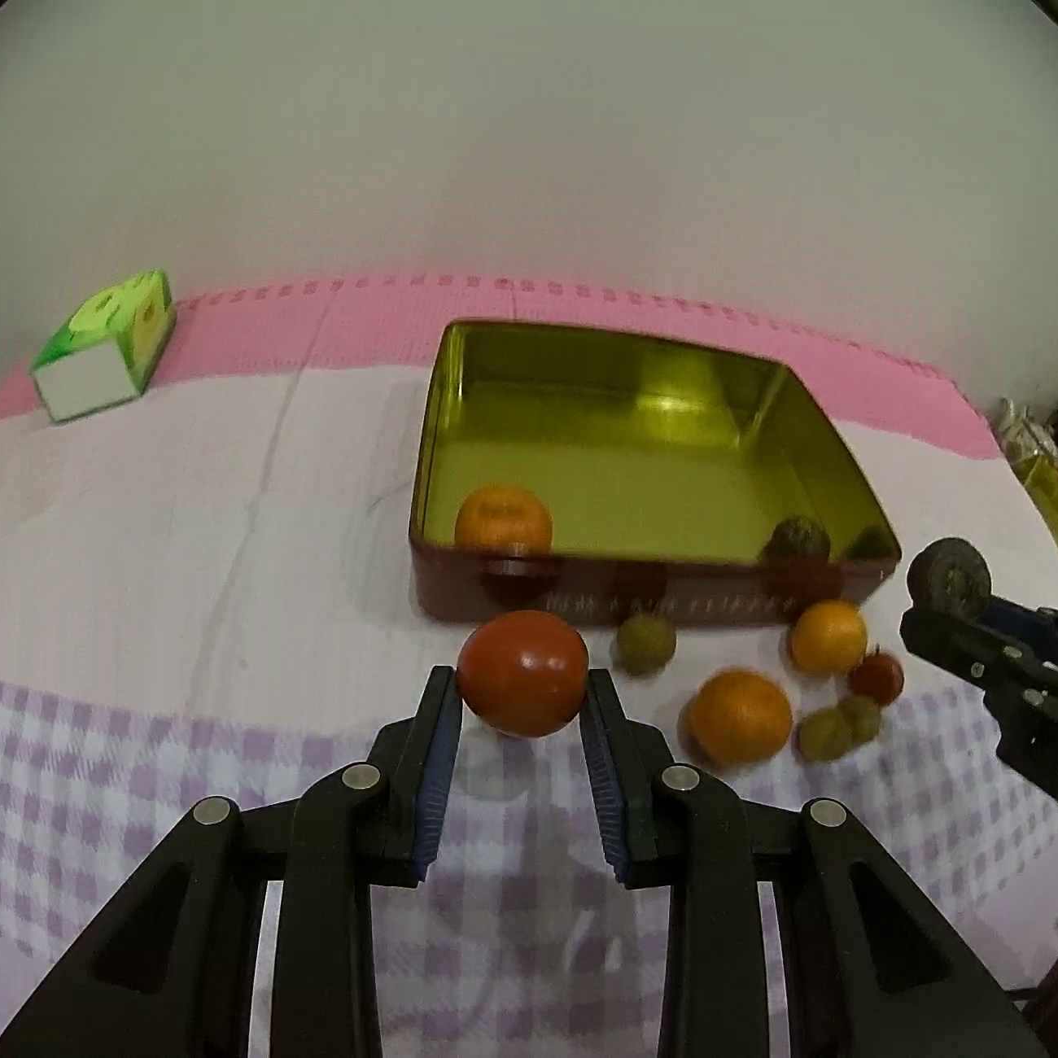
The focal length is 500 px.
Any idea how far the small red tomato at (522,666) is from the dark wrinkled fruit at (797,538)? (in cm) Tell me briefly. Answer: Around 19.7 cm, point to point.
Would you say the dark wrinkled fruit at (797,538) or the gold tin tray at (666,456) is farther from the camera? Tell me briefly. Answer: The gold tin tray, I'd say.
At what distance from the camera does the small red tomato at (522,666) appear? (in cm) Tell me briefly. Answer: It's roughly 10.7 cm from the lens.
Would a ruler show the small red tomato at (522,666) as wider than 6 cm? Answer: nope
